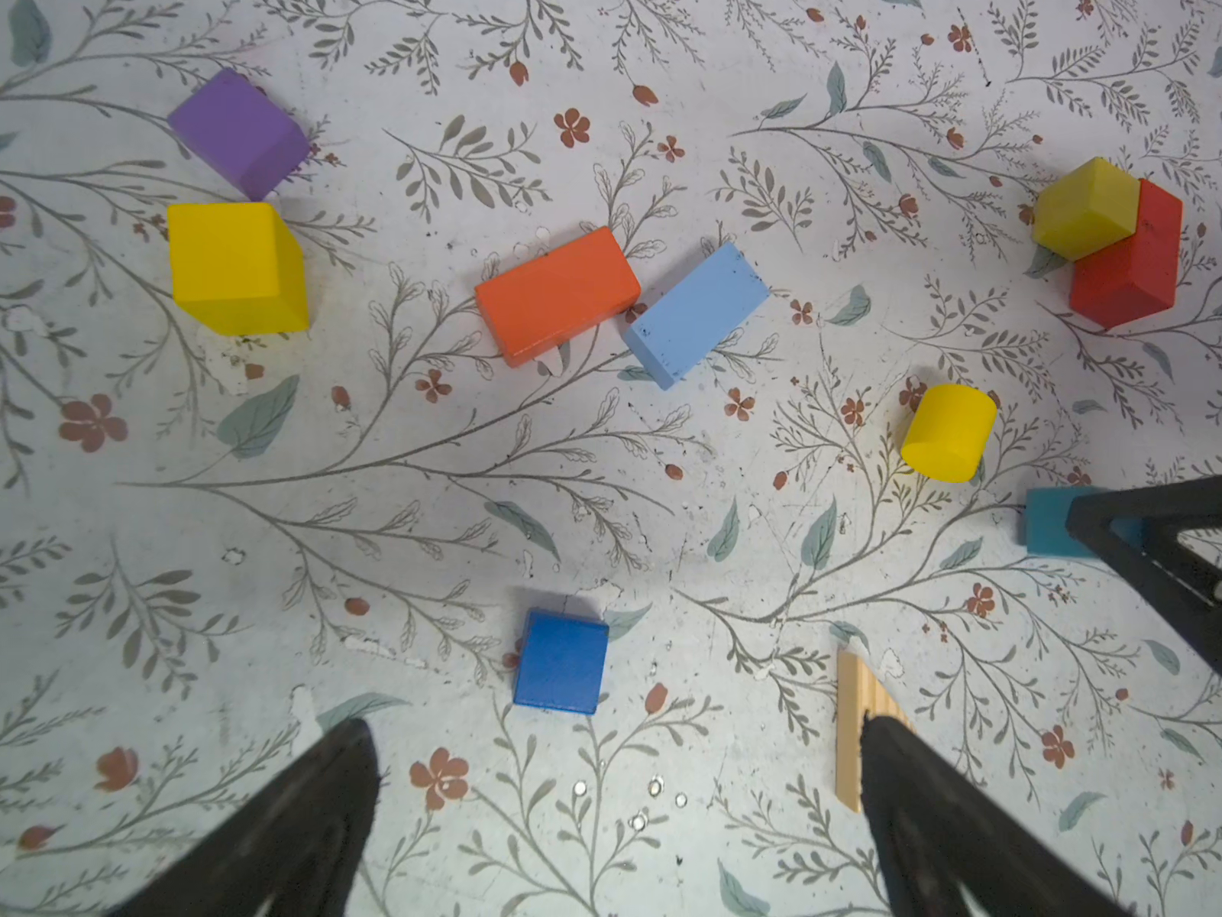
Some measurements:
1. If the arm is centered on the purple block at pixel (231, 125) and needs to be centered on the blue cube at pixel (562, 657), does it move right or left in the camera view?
right
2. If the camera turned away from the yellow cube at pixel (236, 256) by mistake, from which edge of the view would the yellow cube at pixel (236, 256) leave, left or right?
left
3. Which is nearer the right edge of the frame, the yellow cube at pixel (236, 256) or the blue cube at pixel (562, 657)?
the blue cube
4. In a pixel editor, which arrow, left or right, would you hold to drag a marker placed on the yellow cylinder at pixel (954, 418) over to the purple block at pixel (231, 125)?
left
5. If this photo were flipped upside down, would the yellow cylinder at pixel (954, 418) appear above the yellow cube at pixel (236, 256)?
yes
